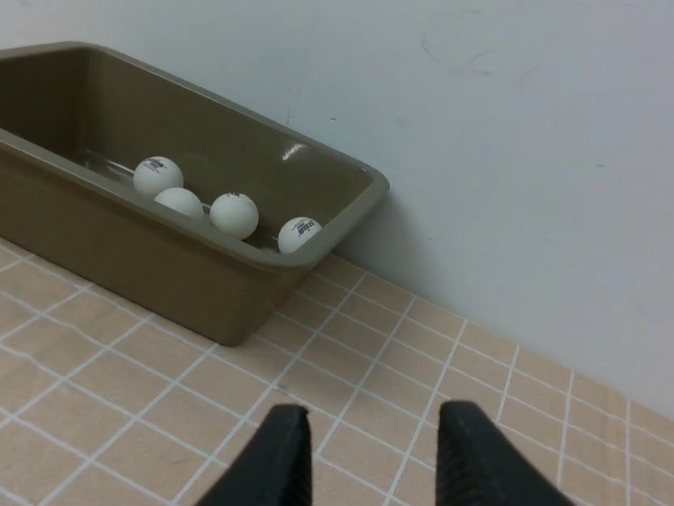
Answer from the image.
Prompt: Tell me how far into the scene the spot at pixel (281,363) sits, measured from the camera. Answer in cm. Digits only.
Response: 49.4

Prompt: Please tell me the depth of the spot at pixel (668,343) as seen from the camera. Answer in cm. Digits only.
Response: 57.0

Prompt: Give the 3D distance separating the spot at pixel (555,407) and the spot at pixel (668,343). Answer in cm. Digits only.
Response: 10.7

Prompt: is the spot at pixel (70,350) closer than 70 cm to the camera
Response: yes

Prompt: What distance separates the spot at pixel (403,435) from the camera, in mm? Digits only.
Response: 468

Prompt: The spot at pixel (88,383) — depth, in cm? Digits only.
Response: 42.4

